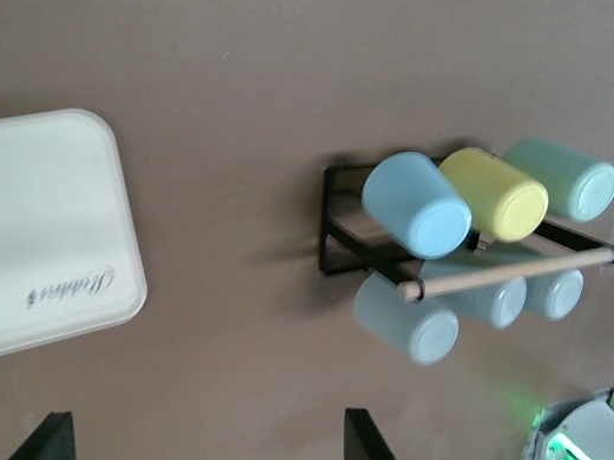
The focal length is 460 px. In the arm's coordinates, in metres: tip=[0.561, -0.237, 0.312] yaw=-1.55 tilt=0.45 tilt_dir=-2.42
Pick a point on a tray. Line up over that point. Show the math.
Tray: pixel (1, 235)
Where the gripper would land: (129, 180)
Error right in the picture ≈ -0.122 m
Error up in the picture ≈ -0.038 m
Picture right, in the arm's axes = (cos(yaw), sin(yaw)) = (cos(-1.55), sin(-1.55)) = (0.021, -1.000)
Picture up, in the arm's axes = (-sin(yaw), cos(yaw)) = (1.000, 0.021)
Move = error right × picture right + error up × picture up = -0.122 × (0.021, -1.000) + (-0.038) × (1.000, 0.021) = (-0.041, 0.121) m
Target = tip + move = (0.561, -0.237) + (-0.041, 0.121) = (0.520, -0.116) m
Distance to move = √((-0.041)² + 0.121²) = 0.128 m
Already lined up (within 0.02 m)? 0.128 ≥ 0.02, so no
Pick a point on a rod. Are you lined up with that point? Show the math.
Rod: pixel (502, 274)
Where the gripper would land: (129, 180)
Error right in the picture ≈ 0.296 m
Error up in the picture ≈ -0.066 m
Picture right, in the arm's axes = (cos(yaw), sin(yaw)) = (cos(-1.55), sin(-1.55)) = (0.021, -1.000)
Picture up, in the arm's axes = (-sin(yaw), cos(yaw)) = (1.000, 0.021)
Move = error right × picture right + error up × picture up = 0.296 × (0.021, -1.000) + (-0.066) × (1.000, 0.021) = (-0.060, -0.297) m
Target = tip + move = (0.561, -0.237) + (-0.060, -0.297) = (0.501, -0.534) m
Distance to move = √((-0.060)² + (-0.297)²) = 0.303 m
Lined up (within 0.02 m)? 0.303 ≥ 0.02, so no
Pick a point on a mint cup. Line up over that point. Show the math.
Mint cup: pixel (565, 177)
Where the gripper would land: (129, 180)
Error right in the picture ≈ 0.388 m
Error up in the picture ≈ 0.002 m
Picture right, in the arm's axes = (cos(yaw), sin(yaw)) = (cos(-1.55), sin(-1.55)) = (0.021, -1.000)
Picture up, in the arm's axes = (-sin(yaw), cos(yaw)) = (1.000, 0.021)
Move = error right × picture right + error up × picture up = 0.388 × (0.021, -1.000) + 0.002 × (1.000, 0.021) = (0.010, -0.388) m
Target = tip + move = (0.561, -0.237) + (0.010, -0.388) = (0.571, -0.625) m
Distance to move = √(0.010² + (-0.388)²) = 0.388 m
Already lined up (within 0.02 m)? 0.388 ≥ 0.02, so no
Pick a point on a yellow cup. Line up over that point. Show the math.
Yellow cup: pixel (496, 191)
Where the gripper would land: (129, 180)
Error right in the picture ≈ 0.305 m
Error up in the picture ≈ -0.002 m
Picture right, in the arm's axes = (cos(yaw), sin(yaw)) = (cos(-1.55), sin(-1.55)) = (0.021, -1.000)
Picture up, in the arm's axes = (-sin(yaw), cos(yaw)) = (1.000, 0.021)
Move = error right × picture right + error up × picture up = 0.305 × (0.021, -1.000) + (-0.002) × (1.000, 0.021) = (0.004, -0.305) m
Target = tip + move = (0.561, -0.237) + (0.004, -0.305) = (0.565, -0.542) m
Distance to move = √(0.004² + (-0.305)²) = 0.305 m
Already lined up (within 0.02 m)? 0.305 ≥ 0.02, so no
